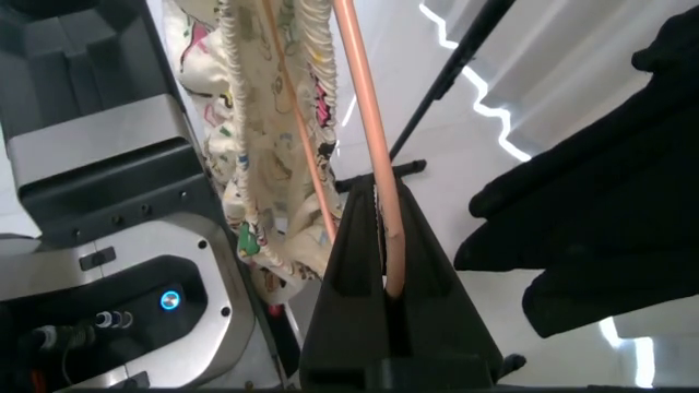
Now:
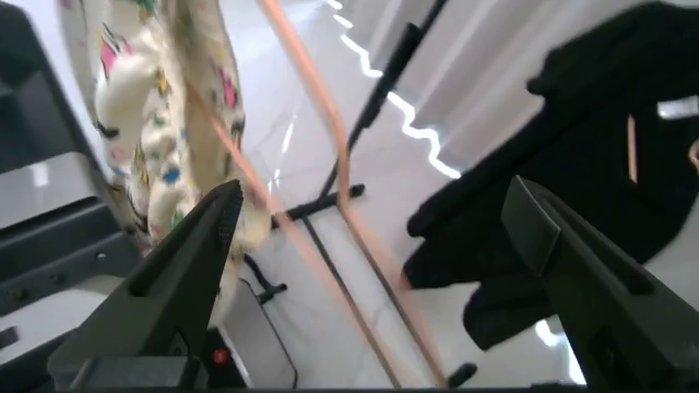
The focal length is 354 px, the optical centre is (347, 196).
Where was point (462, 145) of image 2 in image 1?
[537, 127]
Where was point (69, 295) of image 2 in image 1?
[157, 225]
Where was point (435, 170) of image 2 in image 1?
[503, 152]
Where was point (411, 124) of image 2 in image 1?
[482, 102]
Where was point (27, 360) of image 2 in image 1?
[121, 277]
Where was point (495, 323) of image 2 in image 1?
[557, 312]
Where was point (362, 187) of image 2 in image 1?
[423, 162]
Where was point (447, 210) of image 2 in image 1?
[516, 192]
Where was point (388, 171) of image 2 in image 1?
[452, 149]
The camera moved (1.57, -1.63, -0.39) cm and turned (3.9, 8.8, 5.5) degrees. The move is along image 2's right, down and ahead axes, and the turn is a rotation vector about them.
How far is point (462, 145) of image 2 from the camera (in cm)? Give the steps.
Match in image 1: (537, 127)
Lens distortion: small
Corrected for the turn = (537, 127) rotated by (-3.9, -8.8, -5.5) degrees = (465, 141)
Disparity in y = 141 - 145 = -4 px, too small to triangulate
Depth ~ 146.5 cm
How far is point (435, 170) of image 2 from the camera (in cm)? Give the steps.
Match in image 1: (503, 152)
Lens distortion: small
Corrected for the turn = (503, 152) rotated by (-3.9, -8.8, -5.5) degrees = (438, 167)
Disparity in x = 438 - 435 = 3 px, too small to triangulate
Depth ~ 152.9 cm
